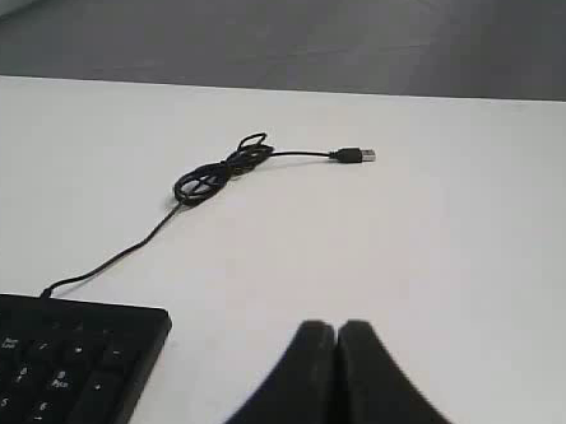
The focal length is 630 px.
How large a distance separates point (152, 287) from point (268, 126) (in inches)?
9.08

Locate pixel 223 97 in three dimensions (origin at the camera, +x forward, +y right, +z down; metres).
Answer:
(0.630, -0.058, -0.113)

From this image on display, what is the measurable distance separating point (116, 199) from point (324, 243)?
16.4 centimetres

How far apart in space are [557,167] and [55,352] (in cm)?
39.0

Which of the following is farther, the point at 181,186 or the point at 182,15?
the point at 182,15

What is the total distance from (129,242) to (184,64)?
0.717 metres

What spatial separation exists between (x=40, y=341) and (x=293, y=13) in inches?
31.78

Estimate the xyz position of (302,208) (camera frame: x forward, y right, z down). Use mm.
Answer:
(458, 14, -3)

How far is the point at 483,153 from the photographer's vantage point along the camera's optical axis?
0.517m

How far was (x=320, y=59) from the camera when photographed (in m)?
1.042

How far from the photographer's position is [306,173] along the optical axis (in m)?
0.500

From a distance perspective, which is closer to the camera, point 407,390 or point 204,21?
point 407,390

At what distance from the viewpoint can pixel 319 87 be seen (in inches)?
42.03

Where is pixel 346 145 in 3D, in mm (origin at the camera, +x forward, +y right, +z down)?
(537, 54, -57)

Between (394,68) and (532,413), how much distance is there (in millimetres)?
806

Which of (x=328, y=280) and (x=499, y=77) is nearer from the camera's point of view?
(x=328, y=280)

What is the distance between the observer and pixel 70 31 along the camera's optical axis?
1.094 metres

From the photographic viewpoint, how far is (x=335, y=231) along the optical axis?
1.418 feet

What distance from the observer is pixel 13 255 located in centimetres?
42.2

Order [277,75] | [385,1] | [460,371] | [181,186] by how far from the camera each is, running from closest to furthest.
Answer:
[460,371] → [181,186] → [385,1] → [277,75]

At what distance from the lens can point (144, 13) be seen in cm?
105.5

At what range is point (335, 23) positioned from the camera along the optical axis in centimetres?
101.0

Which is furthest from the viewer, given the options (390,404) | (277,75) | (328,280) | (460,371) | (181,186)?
(277,75)
